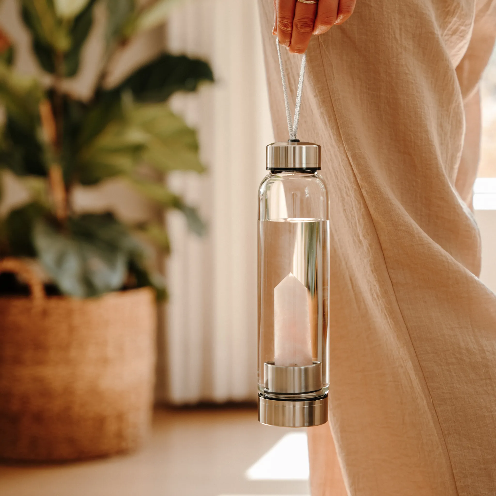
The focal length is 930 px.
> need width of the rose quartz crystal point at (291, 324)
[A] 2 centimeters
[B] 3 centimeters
B
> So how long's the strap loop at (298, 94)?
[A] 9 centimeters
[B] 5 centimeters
A
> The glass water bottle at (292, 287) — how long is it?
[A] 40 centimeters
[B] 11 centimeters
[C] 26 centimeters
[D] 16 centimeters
C
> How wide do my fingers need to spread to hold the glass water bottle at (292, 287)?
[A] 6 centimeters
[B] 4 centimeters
A
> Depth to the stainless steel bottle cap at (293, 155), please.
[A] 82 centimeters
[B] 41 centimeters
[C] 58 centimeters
A
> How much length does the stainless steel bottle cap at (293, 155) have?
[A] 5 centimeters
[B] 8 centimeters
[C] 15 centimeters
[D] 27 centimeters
A
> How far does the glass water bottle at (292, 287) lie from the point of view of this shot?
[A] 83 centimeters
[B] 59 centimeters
A
